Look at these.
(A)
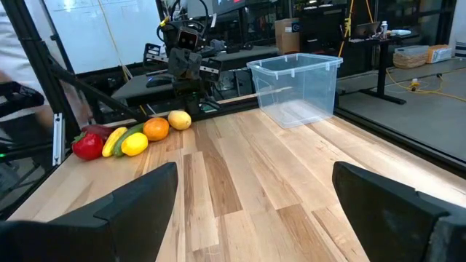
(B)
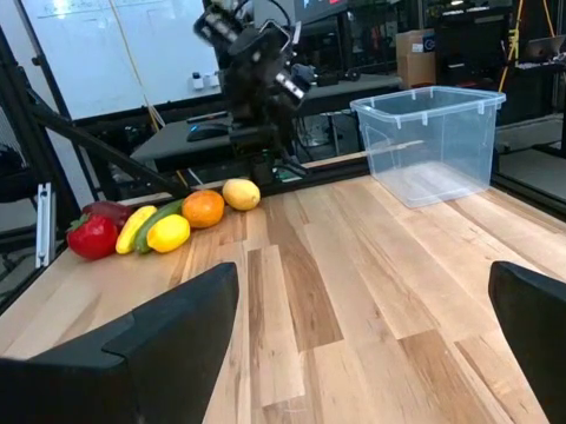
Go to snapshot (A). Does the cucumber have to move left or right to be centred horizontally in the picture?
Right
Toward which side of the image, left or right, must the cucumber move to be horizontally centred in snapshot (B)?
Right
